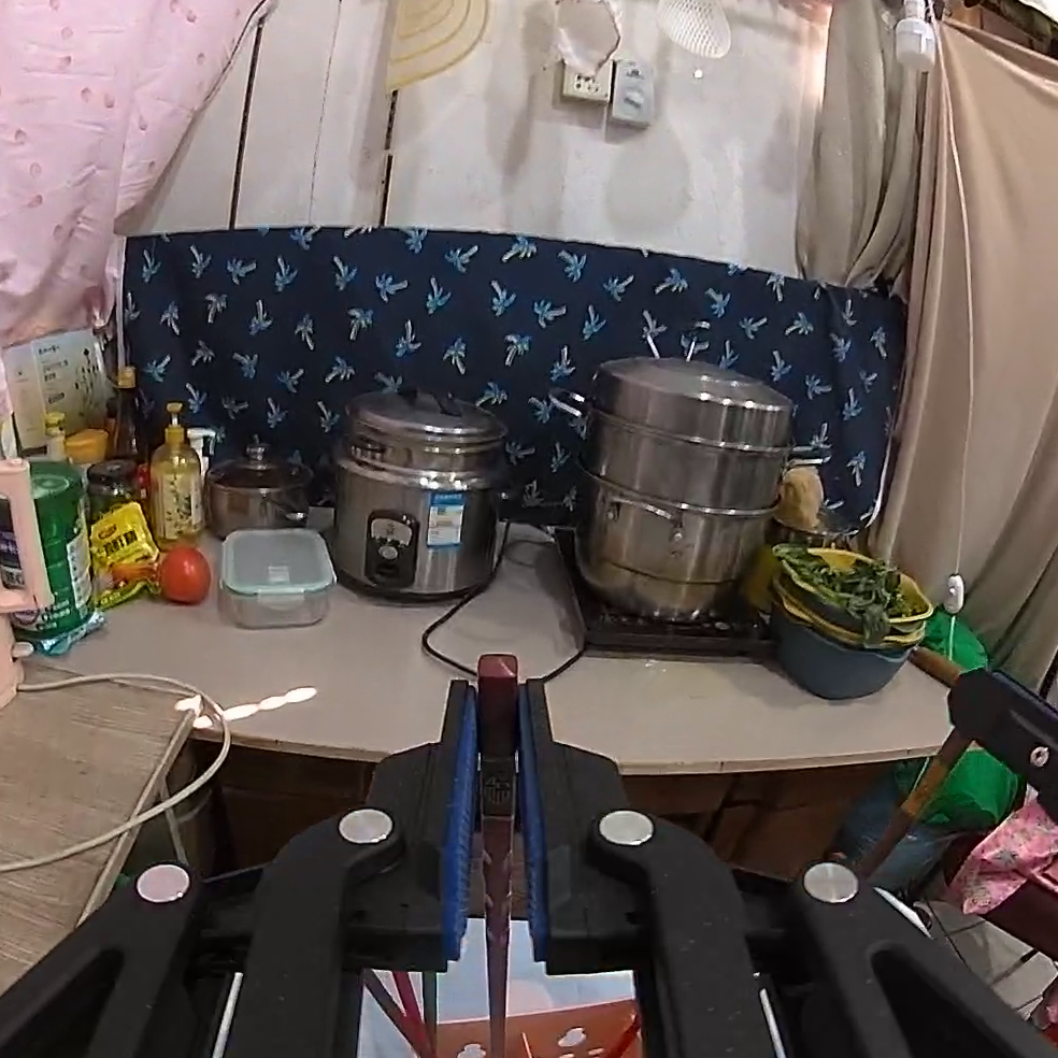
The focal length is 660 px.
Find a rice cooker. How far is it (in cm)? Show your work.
Pixel: (419, 461)
Edge pixels: (336, 485), (498, 505)
Size in pixels = √((498 − 336)² + (505 − 485)²) = 163 px
True size ≈ 22.5 cm
Depth = focal length × true size ÷ size in pixels = 660 × 22.5 ÷ 163 = 91.1 cm
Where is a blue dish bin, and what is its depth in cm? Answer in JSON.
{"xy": [831, 670], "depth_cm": 76.7}
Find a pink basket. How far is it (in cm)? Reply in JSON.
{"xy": [599, 1024], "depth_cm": 29.0}
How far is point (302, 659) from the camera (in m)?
0.76
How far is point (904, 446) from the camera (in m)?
1.03
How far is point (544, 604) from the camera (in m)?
0.96
